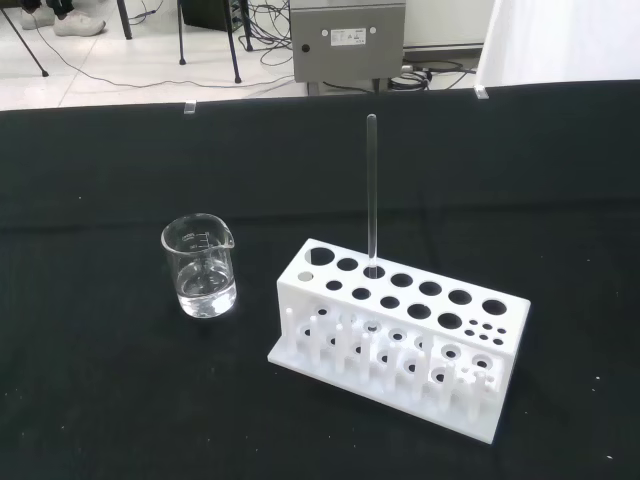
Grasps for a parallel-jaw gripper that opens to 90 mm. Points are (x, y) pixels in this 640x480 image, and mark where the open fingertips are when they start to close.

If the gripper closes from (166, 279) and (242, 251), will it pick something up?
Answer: Yes

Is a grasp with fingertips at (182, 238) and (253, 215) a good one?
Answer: No

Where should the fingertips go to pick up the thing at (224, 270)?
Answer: [[156, 263], [241, 245]]

